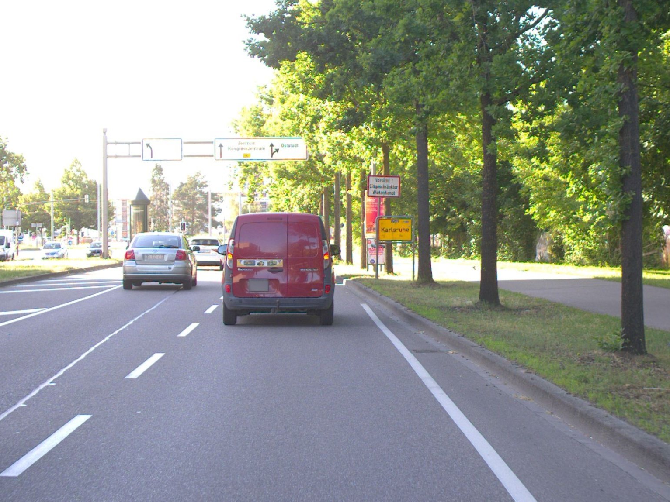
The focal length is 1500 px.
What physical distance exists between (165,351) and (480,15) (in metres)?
8.24

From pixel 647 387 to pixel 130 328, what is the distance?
11023 millimetres

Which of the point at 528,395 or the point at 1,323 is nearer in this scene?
the point at 528,395

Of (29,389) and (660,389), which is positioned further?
(29,389)

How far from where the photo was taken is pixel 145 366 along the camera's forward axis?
1609cm

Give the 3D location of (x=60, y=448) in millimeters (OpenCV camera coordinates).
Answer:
(-1881, 1340, 10245)

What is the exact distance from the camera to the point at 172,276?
36905 mm

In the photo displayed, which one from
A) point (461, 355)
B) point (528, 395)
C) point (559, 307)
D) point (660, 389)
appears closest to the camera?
point (660, 389)

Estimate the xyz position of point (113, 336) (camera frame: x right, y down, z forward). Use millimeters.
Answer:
(-2978, 1144, 20136)

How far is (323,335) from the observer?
68.2 feet

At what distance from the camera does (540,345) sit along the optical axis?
17129 millimetres

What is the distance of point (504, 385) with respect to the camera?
1450 cm

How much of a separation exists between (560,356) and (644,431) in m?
5.59

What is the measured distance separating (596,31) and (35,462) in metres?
10.5

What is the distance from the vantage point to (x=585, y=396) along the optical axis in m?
12.4

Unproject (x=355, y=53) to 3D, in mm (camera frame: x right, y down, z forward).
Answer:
(485, -4781, 36496)

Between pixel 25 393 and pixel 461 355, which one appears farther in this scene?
pixel 461 355

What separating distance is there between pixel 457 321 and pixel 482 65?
4.88m

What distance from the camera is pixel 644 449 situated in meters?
9.70

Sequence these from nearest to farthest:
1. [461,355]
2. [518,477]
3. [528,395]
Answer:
[518,477] < [528,395] < [461,355]

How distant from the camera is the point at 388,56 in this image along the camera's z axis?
32941 mm

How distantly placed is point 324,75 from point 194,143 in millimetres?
37464

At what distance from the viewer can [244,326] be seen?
2265 cm
